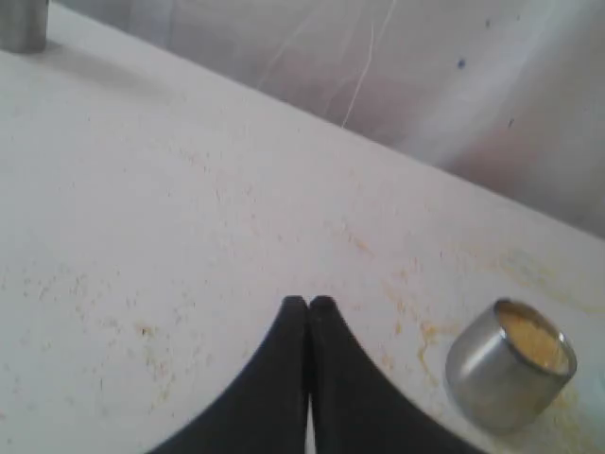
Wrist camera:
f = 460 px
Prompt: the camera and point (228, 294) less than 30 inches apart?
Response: yes

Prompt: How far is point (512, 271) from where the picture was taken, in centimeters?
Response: approximately 55.9 centimeters

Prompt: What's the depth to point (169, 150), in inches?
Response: approximately 18.8 inches

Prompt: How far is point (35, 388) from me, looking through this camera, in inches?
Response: approximately 9.6 inches

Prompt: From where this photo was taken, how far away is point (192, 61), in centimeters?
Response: approximately 76.0 centimeters

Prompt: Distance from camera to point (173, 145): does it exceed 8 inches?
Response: yes

